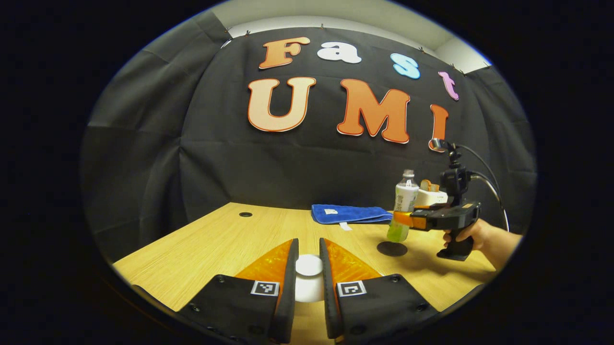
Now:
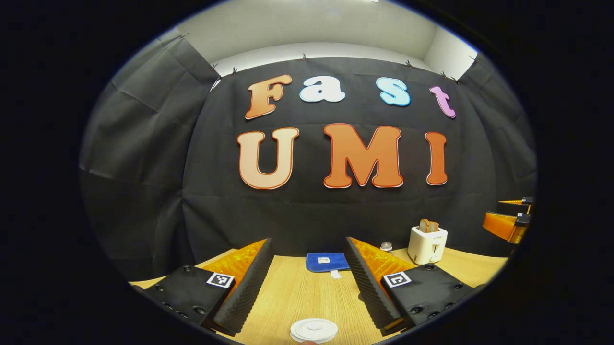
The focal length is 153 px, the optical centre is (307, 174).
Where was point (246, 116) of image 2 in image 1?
[260, 66]
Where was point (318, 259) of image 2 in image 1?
[325, 211]
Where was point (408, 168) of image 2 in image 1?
[414, 130]
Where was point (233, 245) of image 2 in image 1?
[231, 197]
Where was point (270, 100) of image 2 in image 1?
[287, 54]
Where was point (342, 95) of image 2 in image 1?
[359, 59]
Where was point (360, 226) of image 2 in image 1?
[367, 178]
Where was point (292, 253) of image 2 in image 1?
[296, 204]
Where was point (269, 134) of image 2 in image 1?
[284, 81]
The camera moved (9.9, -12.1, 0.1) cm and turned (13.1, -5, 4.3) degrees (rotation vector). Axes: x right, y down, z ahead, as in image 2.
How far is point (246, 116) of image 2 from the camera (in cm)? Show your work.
Match in image 1: (260, 66)
Lens distortion: too large to triangulate
Depth ≈ 73.7 cm
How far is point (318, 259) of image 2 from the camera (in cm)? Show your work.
Match in image 1: (325, 211)
Lens distortion: too large to triangulate
Depth ≈ 59.6 cm
